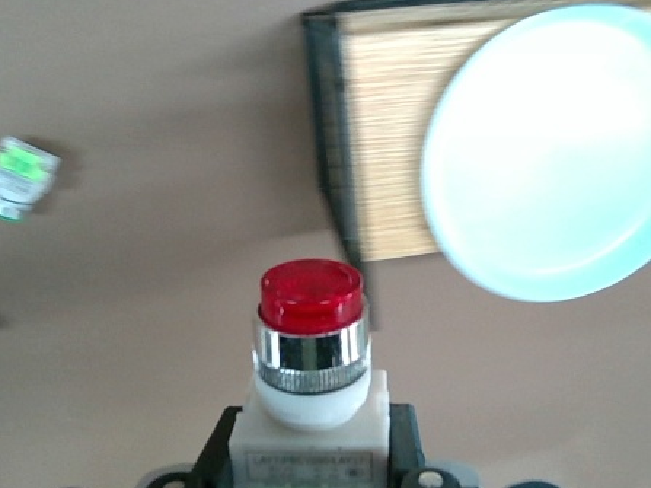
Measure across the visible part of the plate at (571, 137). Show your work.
True size ≈ 18.4 cm
Edges: (567, 8), (567, 297)
Size in pixels = 297 − 8 = 289 px
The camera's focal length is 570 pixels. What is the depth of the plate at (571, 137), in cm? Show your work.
Distance = focal length × true size / size in pixels = 570 × 18.4 / 289 = 36.3 cm
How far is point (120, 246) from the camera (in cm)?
50.2
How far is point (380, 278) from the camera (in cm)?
55.0
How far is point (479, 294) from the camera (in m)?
0.573
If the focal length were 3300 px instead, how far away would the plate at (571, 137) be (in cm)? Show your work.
Distance = focal length × true size / size in pixels = 3300 × 18.4 / 289 = 210.1 cm
